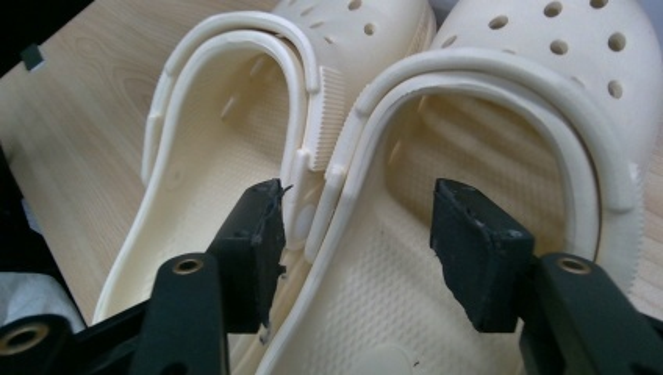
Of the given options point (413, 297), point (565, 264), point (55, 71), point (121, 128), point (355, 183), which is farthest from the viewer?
point (55, 71)

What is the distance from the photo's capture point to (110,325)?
0.214 feet

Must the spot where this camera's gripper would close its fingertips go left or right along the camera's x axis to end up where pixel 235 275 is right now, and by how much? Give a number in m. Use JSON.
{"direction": "left", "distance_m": 0.029}

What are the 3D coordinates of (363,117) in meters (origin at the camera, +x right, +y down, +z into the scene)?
(0.010, -0.021, 0.104)

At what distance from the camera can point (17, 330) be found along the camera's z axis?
0.055m

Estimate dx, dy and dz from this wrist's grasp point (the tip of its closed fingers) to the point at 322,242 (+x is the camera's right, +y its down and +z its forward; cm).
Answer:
(-1.2, 1.4, 1.5)

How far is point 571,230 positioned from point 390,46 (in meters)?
0.115

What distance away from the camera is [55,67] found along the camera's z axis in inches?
14.10

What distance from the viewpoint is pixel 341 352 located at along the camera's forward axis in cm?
14.6

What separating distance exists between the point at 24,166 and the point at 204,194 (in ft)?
0.700

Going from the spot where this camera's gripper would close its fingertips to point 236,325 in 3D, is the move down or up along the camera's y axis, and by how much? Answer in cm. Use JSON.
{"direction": "down", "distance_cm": 2.3}

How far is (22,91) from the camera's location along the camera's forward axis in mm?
355

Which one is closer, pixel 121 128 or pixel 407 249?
pixel 407 249

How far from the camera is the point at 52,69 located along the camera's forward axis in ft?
1.173

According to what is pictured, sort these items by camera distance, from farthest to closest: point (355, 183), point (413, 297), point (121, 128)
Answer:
point (121, 128) > point (413, 297) > point (355, 183)

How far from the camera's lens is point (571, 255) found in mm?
70

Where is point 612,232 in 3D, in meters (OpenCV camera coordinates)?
(0.067, 0.011, 0.080)

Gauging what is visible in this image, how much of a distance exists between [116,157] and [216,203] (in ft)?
0.404

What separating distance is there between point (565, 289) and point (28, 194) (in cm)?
36.3

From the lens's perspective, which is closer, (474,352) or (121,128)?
(474,352)

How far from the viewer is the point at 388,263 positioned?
0.533 ft

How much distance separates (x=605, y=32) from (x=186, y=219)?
0.219 m

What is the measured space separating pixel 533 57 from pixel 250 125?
147mm

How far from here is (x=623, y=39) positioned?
128 mm

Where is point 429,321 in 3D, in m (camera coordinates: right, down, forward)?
(0.041, 0.056, 0.141)

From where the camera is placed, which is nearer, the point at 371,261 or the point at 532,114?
the point at 532,114

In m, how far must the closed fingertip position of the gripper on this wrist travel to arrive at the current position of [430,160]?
0.064
